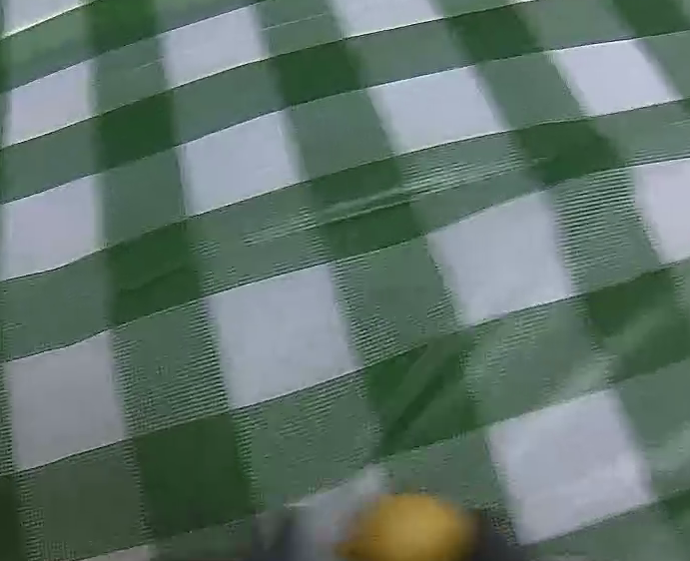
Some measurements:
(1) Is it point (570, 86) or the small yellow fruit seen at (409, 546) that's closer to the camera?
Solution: the small yellow fruit seen at (409, 546)
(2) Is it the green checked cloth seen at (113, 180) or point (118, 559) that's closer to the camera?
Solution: point (118, 559)
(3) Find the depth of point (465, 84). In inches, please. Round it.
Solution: 9 in
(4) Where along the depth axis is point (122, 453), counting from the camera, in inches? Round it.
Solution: 7 in
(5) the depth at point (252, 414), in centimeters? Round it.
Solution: 18 cm
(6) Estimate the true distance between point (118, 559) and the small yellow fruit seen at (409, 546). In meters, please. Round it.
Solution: 0.07 m
